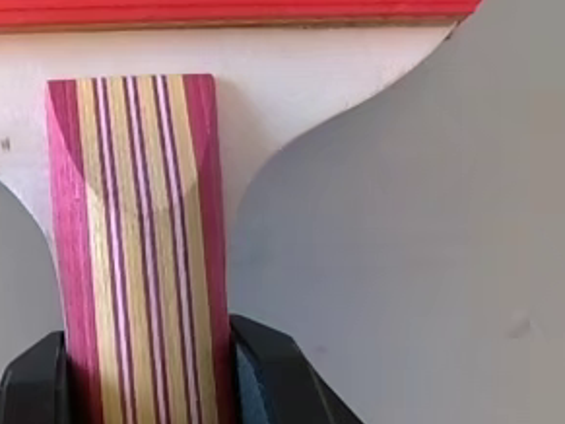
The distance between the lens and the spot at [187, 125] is 11.6 cm.
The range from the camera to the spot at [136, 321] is 11.0 cm.
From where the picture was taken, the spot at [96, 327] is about 10.9 cm away.
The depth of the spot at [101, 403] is 10.7 cm.
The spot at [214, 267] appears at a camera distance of 11.5 cm.
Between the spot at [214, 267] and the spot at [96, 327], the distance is 2.0 cm.
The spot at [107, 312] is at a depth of 11.0 cm.
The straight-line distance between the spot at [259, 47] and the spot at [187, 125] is 1.8 cm.
